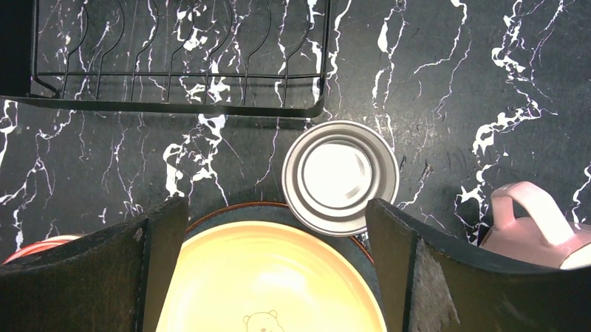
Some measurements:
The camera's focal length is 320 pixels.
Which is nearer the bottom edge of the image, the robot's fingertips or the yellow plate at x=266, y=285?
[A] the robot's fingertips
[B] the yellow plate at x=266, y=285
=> [B] the yellow plate at x=266, y=285
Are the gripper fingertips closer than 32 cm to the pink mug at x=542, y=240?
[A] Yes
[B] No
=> [A] Yes
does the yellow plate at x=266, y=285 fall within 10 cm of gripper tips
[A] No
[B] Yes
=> [A] No
